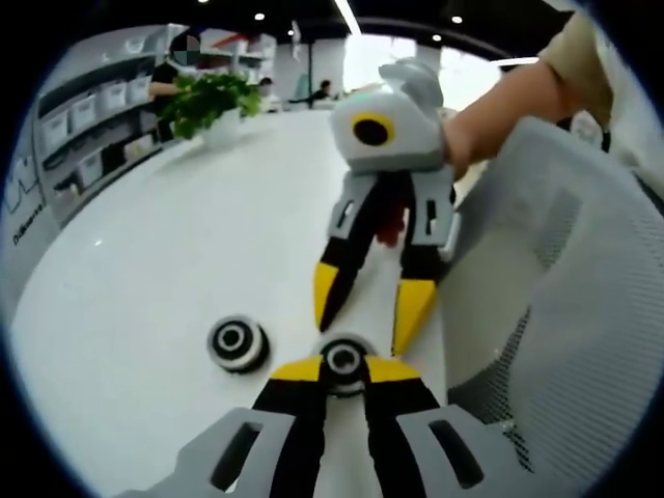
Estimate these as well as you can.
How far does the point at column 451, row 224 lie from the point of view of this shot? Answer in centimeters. About 12.6 centimeters.
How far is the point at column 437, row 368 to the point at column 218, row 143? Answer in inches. About 31.3 inches.
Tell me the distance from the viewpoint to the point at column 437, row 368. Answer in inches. About 5.3 inches.
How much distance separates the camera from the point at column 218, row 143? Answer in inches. About 23.0 inches.
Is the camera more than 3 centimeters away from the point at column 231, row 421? Yes.
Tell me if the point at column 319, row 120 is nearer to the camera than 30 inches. No.
